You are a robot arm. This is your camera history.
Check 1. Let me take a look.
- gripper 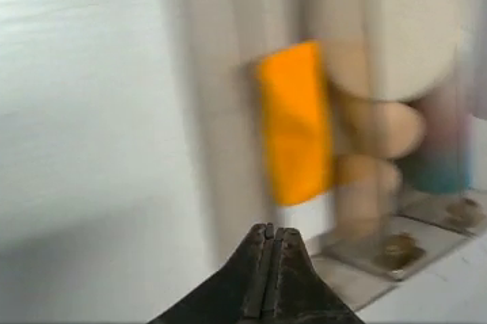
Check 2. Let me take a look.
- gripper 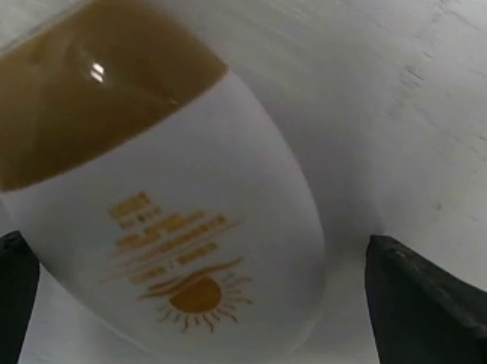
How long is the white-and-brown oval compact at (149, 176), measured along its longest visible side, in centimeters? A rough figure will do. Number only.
10
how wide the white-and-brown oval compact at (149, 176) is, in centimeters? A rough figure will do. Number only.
6
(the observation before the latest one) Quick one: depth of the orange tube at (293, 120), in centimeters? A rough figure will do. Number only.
30
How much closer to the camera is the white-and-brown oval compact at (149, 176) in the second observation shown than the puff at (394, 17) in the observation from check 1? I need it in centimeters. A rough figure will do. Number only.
18
